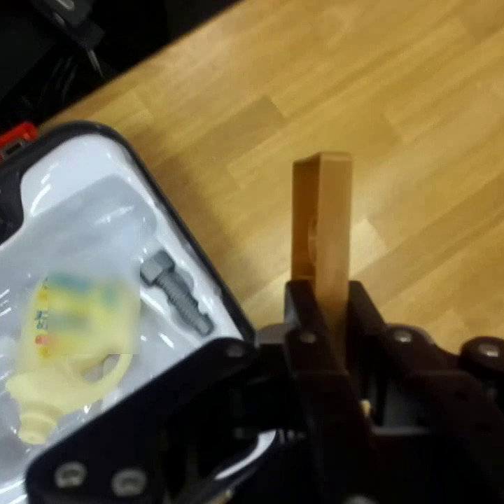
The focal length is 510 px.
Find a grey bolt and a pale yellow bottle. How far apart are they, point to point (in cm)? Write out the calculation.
Grey bolt: pixel (161, 277), depth ~ 29.6 cm
Pale yellow bottle: pixel (80, 324), depth ~ 27.8 cm
Offset across the image ~ 4.8 cm
Depth offset = 29.6 - 27.8 = 1.8 cm
Straight-line distance = sqrt(offset across the image**2 + depth offset**2) = sqrt(4.8**2 + 1.8**2) = 5.1 cm
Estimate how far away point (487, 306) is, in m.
0.35
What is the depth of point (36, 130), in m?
0.33
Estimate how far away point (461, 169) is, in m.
0.36
